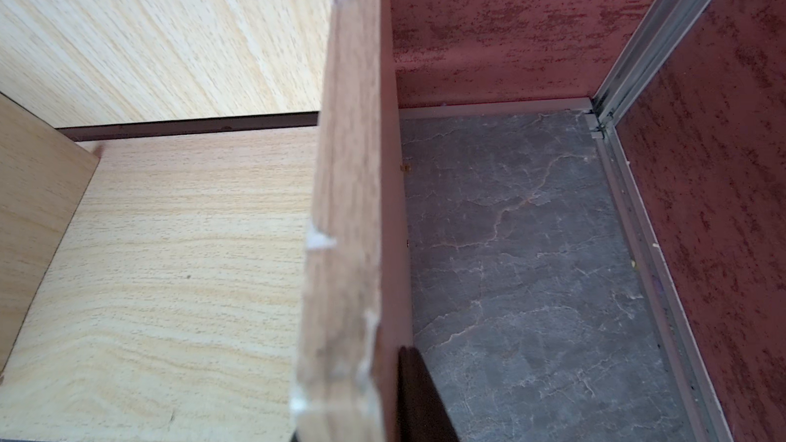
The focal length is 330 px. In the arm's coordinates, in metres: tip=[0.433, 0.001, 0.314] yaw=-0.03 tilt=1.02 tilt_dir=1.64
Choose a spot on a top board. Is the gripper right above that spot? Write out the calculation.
Top board: pixel (162, 21)
Going straight down, the gripper lands at: (372, 367)
Gap right in the image ≈ -0.078 m
Gap up in the image ≈ 0.110 m
Image right, in the arm's axes = (cos(yaw), sin(yaw)) = (cos(-0.03), sin(-0.03)) = (1.000, -0.030)
Image up, in the arm's axes = (-sin(yaw), cos(yaw)) = (0.030, 1.000)
Move = gap right * image right + gap up * image up = -0.078 * (1.000, -0.030) + 0.110 * (0.030, 1.000) = (-0.075, 0.112) m
Target = tip + move = (0.433, 0.001) + (-0.075, 0.112) = (0.358, 0.113) m
Length of the move = sqrt((-0.075)^2 + 0.112^2) = 0.135 m
Lined up (within 0.02 m)? 0.135 >= 0.02, so no
